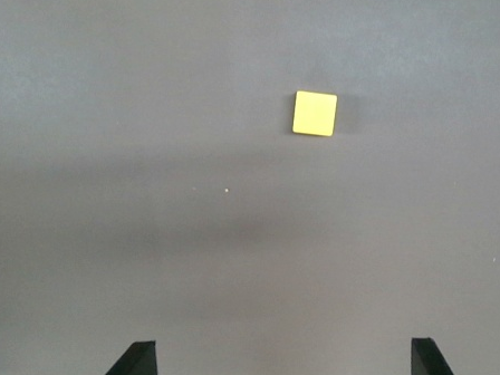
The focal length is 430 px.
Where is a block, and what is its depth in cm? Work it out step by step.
Position in the image: (315, 113)
Endpoints: (312, 135), (316, 91)
Size in the image = sqrt((316 - 312)^2 + (135 - 91)^2) = 44 px
Physical size ≈ 5.3 cm
Distance from the camera = focal length * physical size / size in the image = 430 * 5.3 / 44 = 51.8 cm
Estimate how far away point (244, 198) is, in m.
0.596
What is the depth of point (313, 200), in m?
0.596
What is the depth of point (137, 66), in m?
0.557
